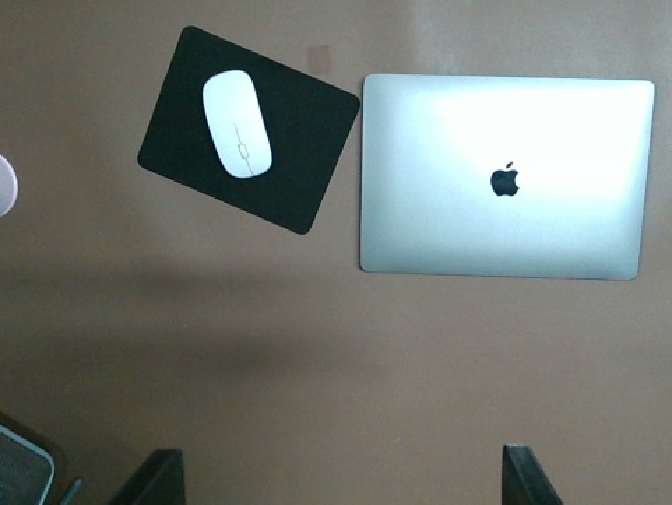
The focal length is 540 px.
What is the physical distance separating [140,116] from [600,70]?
0.492 m

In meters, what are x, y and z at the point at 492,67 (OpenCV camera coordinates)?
(0.164, -0.193, 0.553)

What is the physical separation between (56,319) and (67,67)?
28.3 cm

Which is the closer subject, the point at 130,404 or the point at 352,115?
the point at 352,115

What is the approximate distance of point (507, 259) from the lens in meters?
0.575

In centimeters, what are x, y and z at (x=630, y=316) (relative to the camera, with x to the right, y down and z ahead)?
(32.6, 7.1, 57.2)

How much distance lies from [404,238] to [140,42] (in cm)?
35.2

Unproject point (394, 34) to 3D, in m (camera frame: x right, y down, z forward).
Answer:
(0.062, -0.227, 0.561)

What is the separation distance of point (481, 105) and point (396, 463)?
1.363 feet

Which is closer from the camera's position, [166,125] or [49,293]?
[166,125]

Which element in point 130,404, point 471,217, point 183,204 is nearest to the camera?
point 471,217

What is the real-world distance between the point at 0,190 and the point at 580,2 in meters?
0.647

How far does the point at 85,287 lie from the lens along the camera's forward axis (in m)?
0.642

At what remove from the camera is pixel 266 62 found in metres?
0.581

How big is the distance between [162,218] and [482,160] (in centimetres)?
35.7

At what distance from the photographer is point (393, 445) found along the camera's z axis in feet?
2.054

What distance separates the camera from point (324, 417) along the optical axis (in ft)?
2.070

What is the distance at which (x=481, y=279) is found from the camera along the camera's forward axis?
1.922 ft

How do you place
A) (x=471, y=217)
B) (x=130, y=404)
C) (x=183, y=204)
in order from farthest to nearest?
1. (x=130, y=404)
2. (x=183, y=204)
3. (x=471, y=217)

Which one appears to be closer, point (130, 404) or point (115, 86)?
point (115, 86)

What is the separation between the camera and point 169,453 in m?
0.149

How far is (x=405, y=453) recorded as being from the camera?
2.052 ft

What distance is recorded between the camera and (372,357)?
61.4cm
